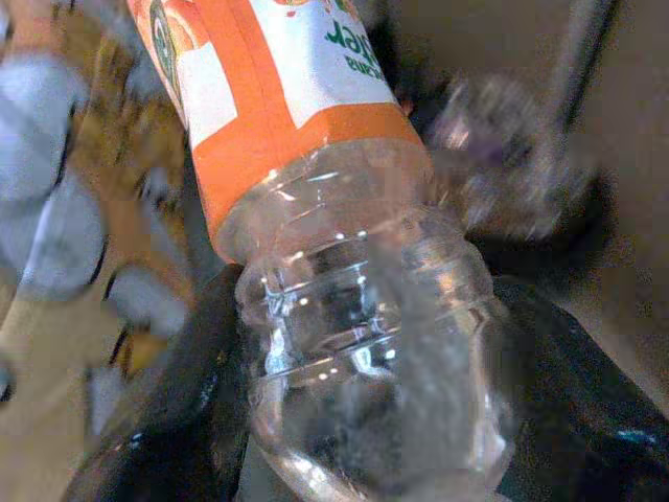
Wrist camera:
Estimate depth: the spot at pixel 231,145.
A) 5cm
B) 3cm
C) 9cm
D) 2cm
C)
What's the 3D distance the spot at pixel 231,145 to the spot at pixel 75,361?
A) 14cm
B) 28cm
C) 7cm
B)
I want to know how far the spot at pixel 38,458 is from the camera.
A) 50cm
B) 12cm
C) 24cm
C)
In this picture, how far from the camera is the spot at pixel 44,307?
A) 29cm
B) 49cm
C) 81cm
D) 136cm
A)
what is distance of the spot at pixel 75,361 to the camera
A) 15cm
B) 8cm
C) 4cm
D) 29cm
D)
